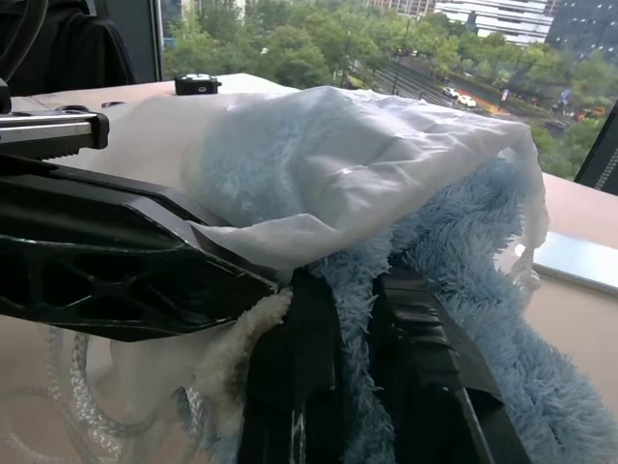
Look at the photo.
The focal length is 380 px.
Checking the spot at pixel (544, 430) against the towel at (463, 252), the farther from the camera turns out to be the towel at (463, 252).
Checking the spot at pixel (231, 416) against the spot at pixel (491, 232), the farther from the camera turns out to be the spot at pixel (491, 232).
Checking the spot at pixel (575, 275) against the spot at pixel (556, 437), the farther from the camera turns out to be the spot at pixel (575, 275).
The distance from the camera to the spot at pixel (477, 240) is 0.090m.
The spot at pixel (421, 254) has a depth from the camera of 0.088m.
